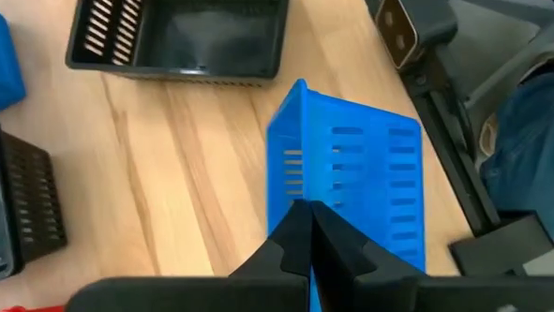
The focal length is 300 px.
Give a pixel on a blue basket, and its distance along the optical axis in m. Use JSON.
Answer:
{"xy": [356, 179], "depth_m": 0.120}

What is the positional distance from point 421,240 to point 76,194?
0.270m

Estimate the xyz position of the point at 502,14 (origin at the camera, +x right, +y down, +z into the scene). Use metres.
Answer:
(0.682, -0.427, 0.903)

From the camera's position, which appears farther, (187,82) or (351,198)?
(187,82)

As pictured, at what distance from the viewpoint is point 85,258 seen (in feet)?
0.826

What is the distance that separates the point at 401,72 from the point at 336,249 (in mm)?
185

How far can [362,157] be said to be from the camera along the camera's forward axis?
12.1 centimetres

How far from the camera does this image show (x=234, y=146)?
0.793ft

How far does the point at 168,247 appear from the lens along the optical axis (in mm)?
240

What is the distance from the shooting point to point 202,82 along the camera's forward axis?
25.4 cm

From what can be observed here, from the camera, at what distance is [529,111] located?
2.370ft

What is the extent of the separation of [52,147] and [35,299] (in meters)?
0.130

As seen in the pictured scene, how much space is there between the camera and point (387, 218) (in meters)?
0.124

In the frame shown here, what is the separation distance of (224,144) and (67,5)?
8.31 inches

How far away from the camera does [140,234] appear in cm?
24.6

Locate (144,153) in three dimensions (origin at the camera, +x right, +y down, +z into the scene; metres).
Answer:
(-0.110, -0.002, 0.255)

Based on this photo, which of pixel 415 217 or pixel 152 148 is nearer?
pixel 415 217

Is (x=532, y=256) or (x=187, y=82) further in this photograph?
(x=187, y=82)
